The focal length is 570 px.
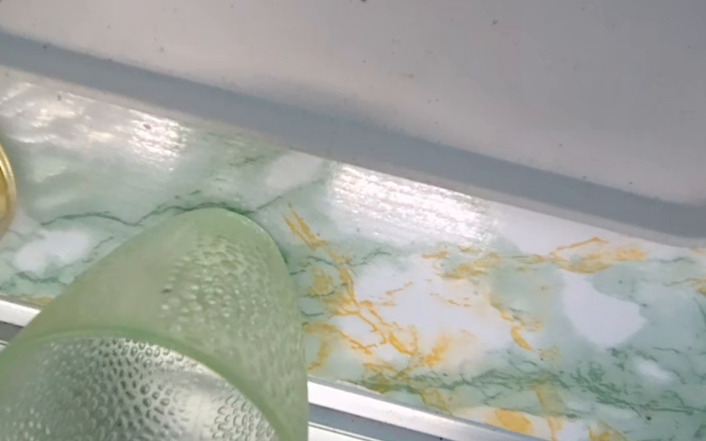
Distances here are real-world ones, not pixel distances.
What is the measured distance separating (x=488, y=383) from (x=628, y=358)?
1.77 inches

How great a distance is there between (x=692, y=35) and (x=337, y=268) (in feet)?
0.368

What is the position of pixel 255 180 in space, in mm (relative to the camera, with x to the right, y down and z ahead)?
(-30, -12, 172)

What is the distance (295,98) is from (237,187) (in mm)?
33

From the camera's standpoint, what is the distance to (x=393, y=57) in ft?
0.508

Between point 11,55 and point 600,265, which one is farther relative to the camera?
point 600,265

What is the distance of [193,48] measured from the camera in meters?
0.153

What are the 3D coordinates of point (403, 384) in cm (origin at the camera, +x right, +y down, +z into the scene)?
(1.7, 5.4, 20.3)

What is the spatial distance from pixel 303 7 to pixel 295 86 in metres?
0.020

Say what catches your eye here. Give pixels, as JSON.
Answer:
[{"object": "green dimpled glass", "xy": [144, 408]}]

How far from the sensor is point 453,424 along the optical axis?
0.210 m

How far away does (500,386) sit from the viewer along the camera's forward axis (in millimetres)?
203

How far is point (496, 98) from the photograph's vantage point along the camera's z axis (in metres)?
0.160

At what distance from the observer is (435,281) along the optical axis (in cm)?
18.6

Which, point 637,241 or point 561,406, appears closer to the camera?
point 637,241

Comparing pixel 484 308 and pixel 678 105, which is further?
pixel 484 308

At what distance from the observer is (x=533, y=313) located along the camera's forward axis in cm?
19.1

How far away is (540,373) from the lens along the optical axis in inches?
7.89
